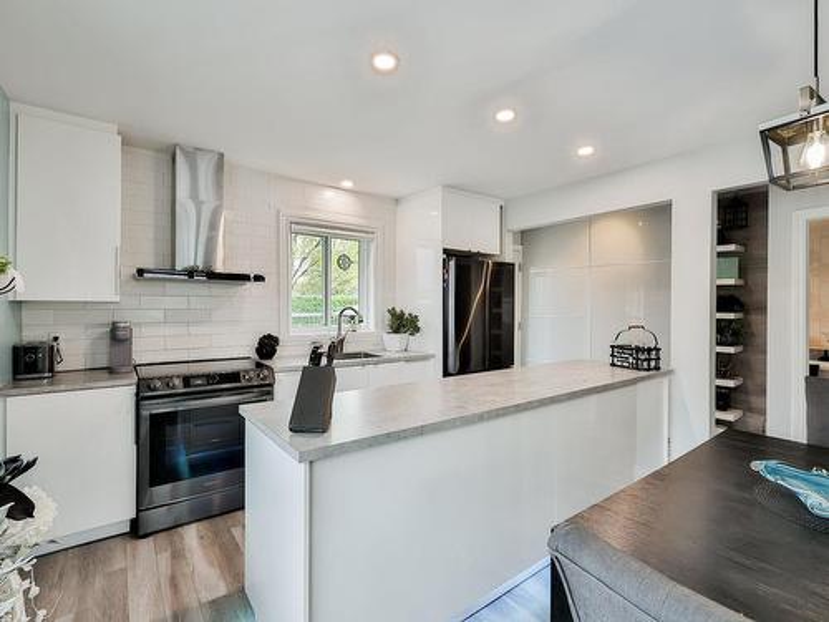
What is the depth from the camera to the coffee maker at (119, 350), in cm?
266.4
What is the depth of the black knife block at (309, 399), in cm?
142.8
